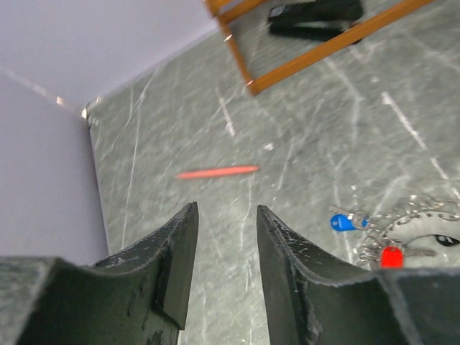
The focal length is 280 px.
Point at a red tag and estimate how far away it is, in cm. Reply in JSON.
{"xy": [392, 254], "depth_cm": 33.4}
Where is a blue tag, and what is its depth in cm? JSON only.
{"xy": [341, 223], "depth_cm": 37.0}
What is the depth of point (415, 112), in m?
0.376
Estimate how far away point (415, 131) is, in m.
0.370
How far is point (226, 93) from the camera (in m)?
0.497
